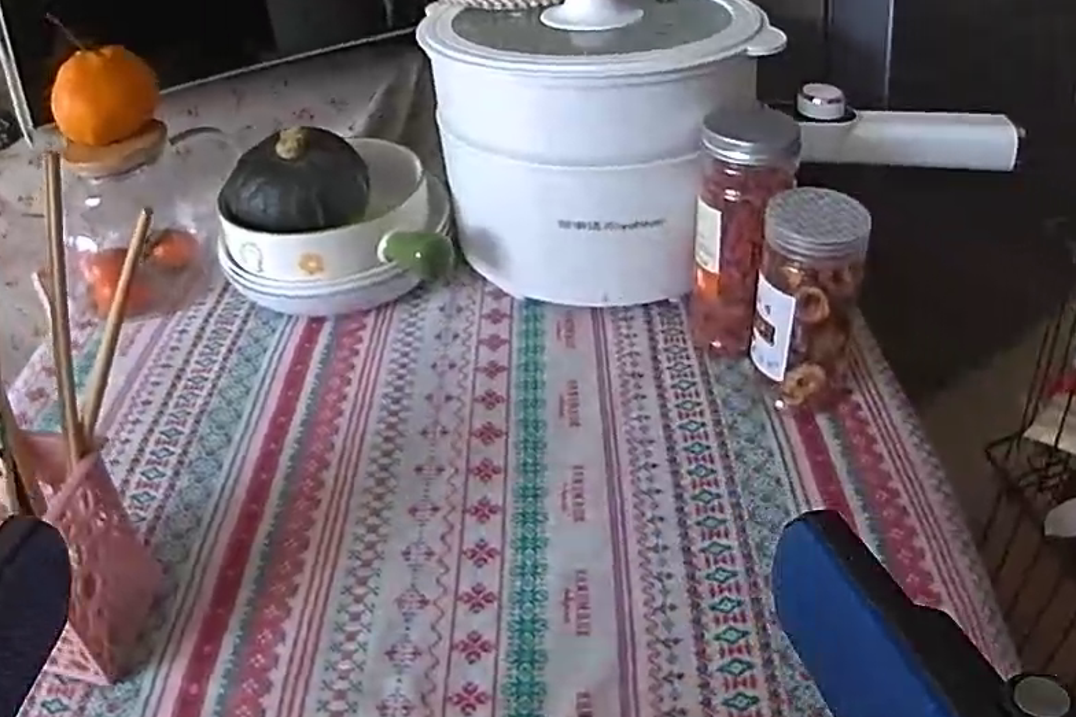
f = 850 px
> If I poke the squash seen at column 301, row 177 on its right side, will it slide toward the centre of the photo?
No
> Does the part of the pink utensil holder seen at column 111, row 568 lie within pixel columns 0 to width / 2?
Yes
